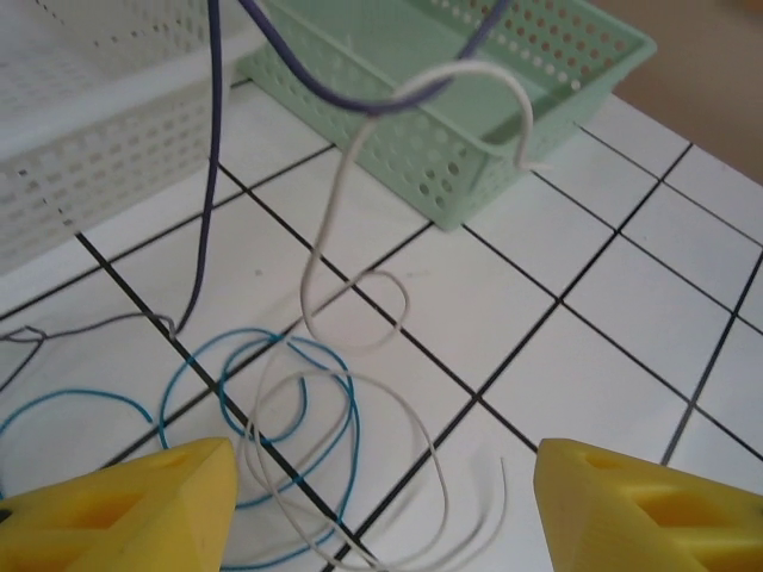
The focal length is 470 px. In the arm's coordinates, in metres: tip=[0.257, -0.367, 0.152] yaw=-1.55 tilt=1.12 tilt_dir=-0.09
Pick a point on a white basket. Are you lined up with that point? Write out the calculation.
White basket: pixel (107, 92)
Spot straight below the gripper: (315, 557)
Offset right in the image: about -0.110 m
Offset up in the image: about 0.153 m
Image right, in the arm's axes = (cos(yaw), sin(yaw)) = (cos(-1.55), sin(-1.55)) = (0.021, -1.000)
Image up, in the arm's axes = (-sin(yaw), cos(yaw)) = (1.000, 0.021)
Move = offset right * image right + offset up * image up = -0.110 * (0.021, -1.000) + 0.153 * (1.000, 0.021) = (0.151, 0.113) m
Target = tip + move = (0.257, -0.367) + (0.151, 0.113) = (0.408, -0.254) m
Length of the move = sqrt(0.151^2 + 0.113^2) = 0.189 m
Lined up (within 0.02 m)? 0.189 >= 0.02, so no
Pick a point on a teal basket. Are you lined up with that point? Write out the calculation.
Teal basket: pixel (444, 154)
Spot straight below the gripper: (315, 557)
Offset right in the image: about 0.054 m
Offset up in the image: about 0.208 m
Image right, in the arm's axes = (cos(yaw), sin(yaw)) = (cos(-1.55), sin(-1.55)) = (0.021, -1.000)
Image up, in the arm's axes = (-sin(yaw), cos(yaw)) = (1.000, 0.021)
Move = offset right * image right + offset up * image up = 0.054 * (0.021, -1.000) + 0.208 * (1.000, 0.021) = (0.209, -0.050) m
Target = tip + move = (0.257, -0.367) + (0.209, -0.050) = (0.466, -0.417) m
Length of the move = sqrt(0.209^2 + (-0.050)^2) = 0.215 m
Lined up (within 0.02 m)? 0.215 >= 0.02, so no
